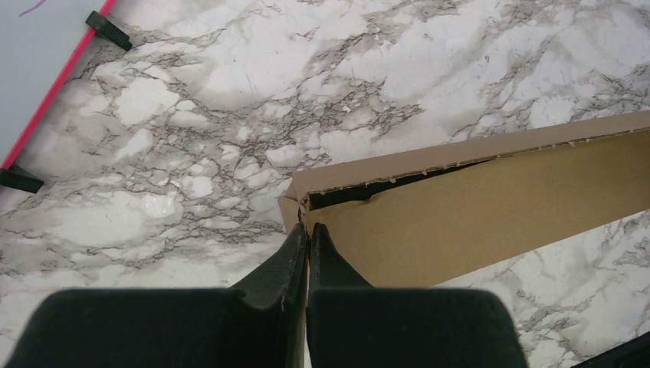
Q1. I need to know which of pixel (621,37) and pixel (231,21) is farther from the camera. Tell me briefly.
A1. Probably pixel (621,37).

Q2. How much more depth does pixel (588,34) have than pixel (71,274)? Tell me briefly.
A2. Estimated 106 millimetres.

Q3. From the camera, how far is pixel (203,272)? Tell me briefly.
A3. Roughly 338 millimetres from the viewpoint.

